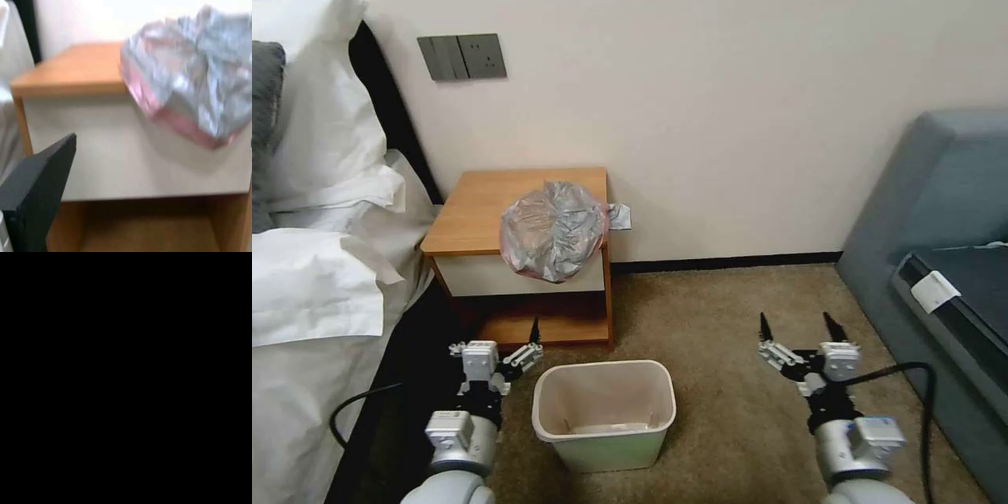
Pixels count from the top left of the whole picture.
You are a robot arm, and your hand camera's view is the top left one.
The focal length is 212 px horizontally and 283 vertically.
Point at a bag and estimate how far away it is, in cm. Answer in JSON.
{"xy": [204, 72], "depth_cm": 26.1}
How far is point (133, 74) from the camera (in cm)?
27.4
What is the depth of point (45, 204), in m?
0.091
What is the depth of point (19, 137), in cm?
42.7
